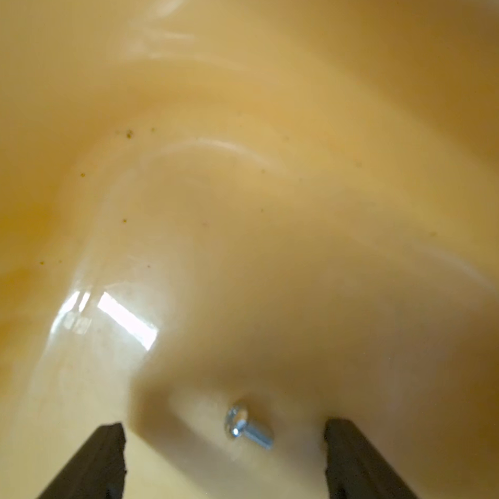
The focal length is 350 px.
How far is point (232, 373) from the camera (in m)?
0.103
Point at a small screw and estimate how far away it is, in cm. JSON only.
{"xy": [239, 426], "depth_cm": 10.4}
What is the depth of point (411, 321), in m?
0.093
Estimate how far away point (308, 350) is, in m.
0.098
